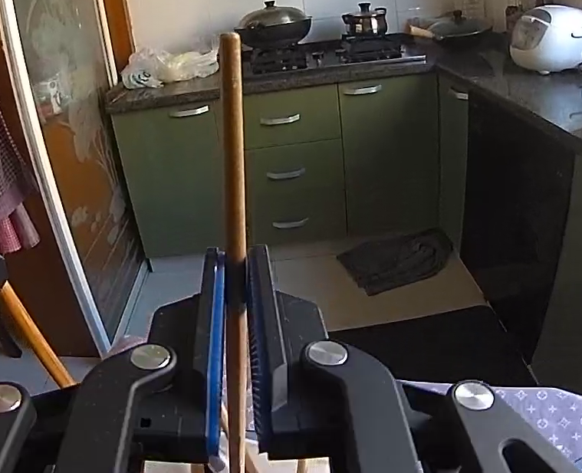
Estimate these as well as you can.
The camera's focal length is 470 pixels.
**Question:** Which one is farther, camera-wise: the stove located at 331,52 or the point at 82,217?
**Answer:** The stove located at 331,52 sits farther back.

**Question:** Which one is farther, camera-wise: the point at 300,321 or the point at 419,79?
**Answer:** The point at 419,79 sits farther back.

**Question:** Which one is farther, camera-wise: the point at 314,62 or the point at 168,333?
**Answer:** The point at 314,62 sits farther back.

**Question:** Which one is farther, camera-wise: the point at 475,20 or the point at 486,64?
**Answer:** The point at 475,20 sits farther back.

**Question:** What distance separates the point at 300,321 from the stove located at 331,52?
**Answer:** I'd say 1.92 m.

